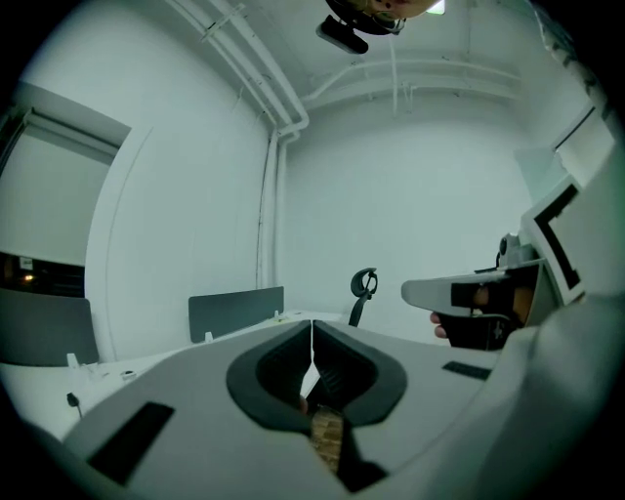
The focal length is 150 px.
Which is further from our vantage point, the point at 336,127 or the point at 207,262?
the point at 336,127

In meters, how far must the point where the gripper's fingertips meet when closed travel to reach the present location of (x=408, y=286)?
0.10

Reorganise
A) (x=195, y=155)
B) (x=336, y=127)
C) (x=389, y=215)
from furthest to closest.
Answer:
(x=336, y=127), (x=389, y=215), (x=195, y=155)

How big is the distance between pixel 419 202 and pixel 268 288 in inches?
59.47

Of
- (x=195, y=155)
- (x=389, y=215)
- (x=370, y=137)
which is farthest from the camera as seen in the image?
(x=370, y=137)

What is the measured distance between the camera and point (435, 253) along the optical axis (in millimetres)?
1064

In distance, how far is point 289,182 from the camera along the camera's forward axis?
1.64 meters

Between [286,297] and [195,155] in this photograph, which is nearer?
[195,155]

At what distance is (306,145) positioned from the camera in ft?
5.50

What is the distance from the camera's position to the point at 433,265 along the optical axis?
106.0cm

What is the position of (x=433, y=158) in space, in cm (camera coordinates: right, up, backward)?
(124.8, 93.4, -113.3)

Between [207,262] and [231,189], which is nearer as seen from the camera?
[207,262]

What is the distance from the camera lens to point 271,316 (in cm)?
108.3

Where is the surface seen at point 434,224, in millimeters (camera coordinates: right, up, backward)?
(1083, 219, -1091)

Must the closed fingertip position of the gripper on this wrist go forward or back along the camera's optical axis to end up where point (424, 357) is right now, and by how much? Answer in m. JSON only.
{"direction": "back", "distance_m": 0.060}

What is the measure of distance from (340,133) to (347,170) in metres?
0.62

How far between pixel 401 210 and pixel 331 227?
67.5 cm

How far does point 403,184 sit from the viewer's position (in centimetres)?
122.3

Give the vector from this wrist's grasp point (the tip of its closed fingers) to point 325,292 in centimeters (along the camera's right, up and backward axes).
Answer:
(11.3, -35.1, -121.3)

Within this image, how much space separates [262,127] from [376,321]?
2261mm

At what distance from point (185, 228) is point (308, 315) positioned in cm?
108.2

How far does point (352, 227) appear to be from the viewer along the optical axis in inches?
52.55

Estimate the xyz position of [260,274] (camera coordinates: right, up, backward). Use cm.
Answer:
(-41.7, -21.0, -113.2)

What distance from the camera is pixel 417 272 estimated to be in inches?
43.28

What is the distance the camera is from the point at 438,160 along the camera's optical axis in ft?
3.63

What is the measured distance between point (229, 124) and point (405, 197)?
167.5cm

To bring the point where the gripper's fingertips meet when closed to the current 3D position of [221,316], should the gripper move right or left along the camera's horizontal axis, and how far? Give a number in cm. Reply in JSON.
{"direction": "left", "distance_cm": 50.7}
